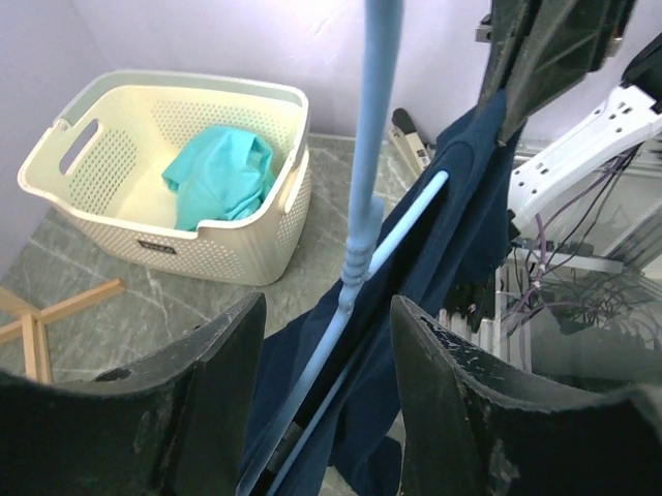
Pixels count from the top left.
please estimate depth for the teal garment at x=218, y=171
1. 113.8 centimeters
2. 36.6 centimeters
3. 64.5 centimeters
3.

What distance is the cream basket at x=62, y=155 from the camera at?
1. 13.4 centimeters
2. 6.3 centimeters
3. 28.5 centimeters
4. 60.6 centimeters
4.

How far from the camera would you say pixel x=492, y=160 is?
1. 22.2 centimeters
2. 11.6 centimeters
1.

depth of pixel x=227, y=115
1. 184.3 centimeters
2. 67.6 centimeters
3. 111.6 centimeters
2.

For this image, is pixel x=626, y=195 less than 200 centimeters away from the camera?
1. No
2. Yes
2.

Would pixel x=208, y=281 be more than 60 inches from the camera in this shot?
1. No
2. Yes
1.

